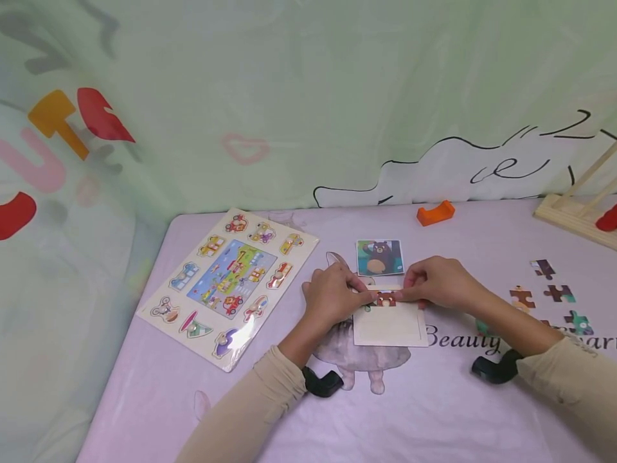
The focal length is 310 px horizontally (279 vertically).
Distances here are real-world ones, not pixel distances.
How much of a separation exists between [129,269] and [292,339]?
354mm

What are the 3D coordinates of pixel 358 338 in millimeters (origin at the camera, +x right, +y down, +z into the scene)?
(78, 183, 477)

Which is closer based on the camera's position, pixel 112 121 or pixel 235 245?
pixel 112 121

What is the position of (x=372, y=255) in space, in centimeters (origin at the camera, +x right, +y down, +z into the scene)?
(11.8, 4.8, 56.5)

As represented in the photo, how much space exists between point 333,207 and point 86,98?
0.46 meters

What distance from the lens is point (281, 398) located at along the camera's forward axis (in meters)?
0.39

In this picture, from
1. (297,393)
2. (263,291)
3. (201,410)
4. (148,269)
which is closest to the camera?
(297,393)

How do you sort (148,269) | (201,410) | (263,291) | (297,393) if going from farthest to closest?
(148,269) → (263,291) → (201,410) → (297,393)

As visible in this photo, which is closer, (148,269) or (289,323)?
(289,323)

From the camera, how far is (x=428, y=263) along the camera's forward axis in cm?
46.0

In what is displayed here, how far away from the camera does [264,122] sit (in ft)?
1.46

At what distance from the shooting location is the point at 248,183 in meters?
0.61

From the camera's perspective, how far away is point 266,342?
49.7 cm

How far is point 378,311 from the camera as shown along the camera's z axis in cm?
50.2

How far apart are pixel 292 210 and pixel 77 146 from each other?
381 millimetres

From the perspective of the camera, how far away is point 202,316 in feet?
1.75

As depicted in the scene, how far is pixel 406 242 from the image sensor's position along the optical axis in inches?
22.44

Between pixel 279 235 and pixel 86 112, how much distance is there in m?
0.37

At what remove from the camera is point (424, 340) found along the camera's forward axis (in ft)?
1.52

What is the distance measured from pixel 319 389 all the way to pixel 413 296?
20.0 cm

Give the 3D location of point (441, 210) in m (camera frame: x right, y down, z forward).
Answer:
(0.249, -0.042, 0.576)

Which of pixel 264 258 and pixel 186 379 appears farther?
pixel 264 258

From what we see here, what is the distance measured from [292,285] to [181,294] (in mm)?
208
